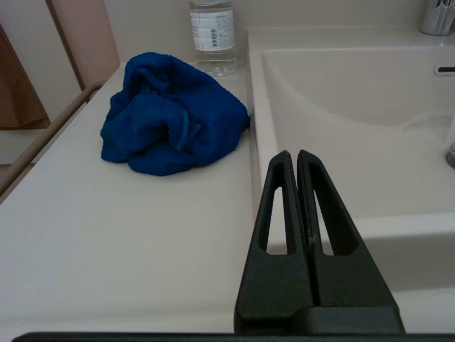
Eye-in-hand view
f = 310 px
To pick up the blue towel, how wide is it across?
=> It's about 13.8 cm across.
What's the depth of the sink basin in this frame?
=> It's 39.2 cm away.
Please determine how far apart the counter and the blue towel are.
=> They're about 11.8 cm apart.
